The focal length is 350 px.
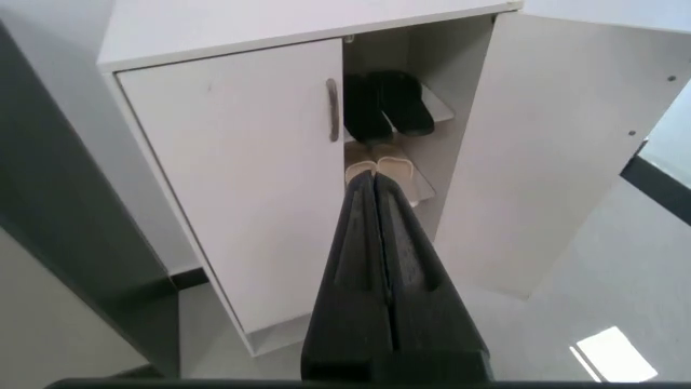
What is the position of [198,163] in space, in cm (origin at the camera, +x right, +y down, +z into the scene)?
(-17.6, -4.3, 42.2)

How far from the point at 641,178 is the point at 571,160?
1121 millimetres

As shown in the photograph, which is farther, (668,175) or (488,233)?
(668,175)

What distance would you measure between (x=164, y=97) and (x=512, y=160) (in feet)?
1.639

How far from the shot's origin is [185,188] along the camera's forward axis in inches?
17.34

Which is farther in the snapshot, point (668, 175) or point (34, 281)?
point (668, 175)

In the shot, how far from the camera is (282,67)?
0.376 m

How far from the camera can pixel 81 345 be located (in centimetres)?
59.2

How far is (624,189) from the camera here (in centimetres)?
125.8

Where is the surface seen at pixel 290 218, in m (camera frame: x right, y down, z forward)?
(-0.083, 0.030, 0.547)

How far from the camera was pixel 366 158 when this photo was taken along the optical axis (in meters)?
0.724

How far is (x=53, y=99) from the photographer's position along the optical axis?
56.5 cm

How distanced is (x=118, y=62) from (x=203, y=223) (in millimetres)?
234

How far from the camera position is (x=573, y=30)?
16.07 inches

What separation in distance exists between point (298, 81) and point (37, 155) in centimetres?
39.6

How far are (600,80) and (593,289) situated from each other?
0.797 m

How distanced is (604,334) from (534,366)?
226 mm

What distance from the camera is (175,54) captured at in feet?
1.087

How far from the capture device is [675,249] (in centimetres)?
109.8

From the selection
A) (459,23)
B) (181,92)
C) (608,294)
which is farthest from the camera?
(608,294)

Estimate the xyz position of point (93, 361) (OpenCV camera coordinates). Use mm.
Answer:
(-460, 297, 638)

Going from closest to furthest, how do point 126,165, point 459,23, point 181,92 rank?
point 181,92
point 459,23
point 126,165

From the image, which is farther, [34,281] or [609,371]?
[609,371]
